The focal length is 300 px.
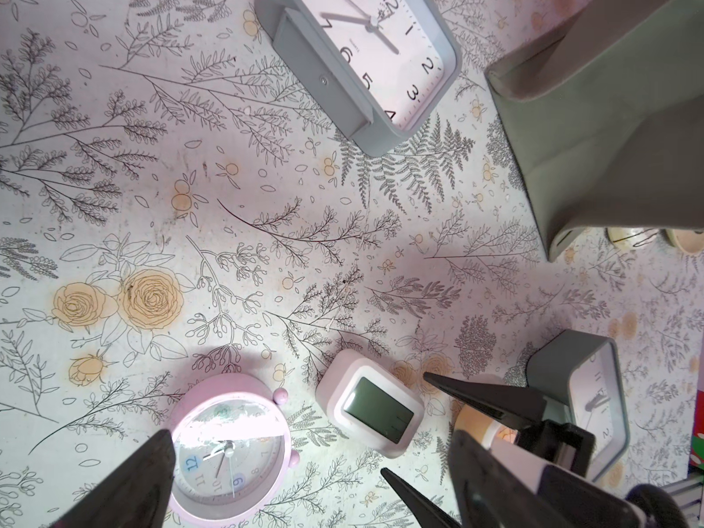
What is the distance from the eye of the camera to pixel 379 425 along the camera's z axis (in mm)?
234

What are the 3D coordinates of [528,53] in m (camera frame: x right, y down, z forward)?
(0.177, -0.200, 0.332)

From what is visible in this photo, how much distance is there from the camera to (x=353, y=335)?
0.255 meters

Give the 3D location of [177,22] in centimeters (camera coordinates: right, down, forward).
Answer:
(-11.7, -15.1, 18.9)

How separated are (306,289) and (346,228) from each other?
0.059 metres

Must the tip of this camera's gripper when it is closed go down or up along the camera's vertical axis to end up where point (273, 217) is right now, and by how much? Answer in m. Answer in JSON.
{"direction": "up", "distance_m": 0.086}

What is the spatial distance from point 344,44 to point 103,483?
0.254 m

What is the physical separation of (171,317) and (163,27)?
0.593ft

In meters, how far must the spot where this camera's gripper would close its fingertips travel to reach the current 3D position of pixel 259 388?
0.128

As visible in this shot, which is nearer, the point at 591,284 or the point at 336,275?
the point at 336,275

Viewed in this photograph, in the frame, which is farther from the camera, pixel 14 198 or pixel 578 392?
pixel 578 392

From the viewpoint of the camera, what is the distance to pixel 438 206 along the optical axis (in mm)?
296

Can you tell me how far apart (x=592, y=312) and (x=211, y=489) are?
471 mm

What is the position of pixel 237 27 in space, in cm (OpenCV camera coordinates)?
(-8.2, -15.8, 20.7)

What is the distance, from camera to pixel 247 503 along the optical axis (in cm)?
18.9

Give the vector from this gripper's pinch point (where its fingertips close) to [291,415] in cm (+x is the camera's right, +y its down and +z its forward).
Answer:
(-3.8, 6.1, 13.6)

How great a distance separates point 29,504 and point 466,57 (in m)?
0.474

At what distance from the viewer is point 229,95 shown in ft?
0.671

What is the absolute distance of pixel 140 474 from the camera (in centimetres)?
6.8

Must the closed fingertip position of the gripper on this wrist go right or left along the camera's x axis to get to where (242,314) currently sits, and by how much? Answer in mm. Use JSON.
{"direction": "left", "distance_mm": 71}

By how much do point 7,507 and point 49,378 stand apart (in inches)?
2.95

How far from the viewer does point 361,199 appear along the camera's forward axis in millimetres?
256

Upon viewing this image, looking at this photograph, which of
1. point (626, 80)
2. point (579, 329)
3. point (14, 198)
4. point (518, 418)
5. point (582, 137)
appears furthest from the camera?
point (579, 329)

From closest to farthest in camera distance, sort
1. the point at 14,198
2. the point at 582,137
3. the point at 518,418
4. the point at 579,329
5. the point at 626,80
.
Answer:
the point at 14,198 → the point at 518,418 → the point at 626,80 → the point at 582,137 → the point at 579,329

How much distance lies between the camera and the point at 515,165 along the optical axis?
345 mm

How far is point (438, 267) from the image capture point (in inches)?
11.69

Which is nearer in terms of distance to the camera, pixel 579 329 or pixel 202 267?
pixel 202 267
